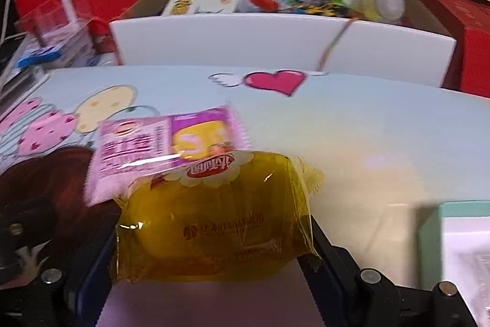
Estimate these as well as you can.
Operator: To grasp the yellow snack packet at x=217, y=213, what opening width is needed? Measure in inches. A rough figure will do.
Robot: 2
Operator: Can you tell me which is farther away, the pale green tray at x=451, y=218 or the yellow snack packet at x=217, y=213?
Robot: pale green tray
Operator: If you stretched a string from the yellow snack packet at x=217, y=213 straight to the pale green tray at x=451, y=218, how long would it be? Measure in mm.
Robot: 141
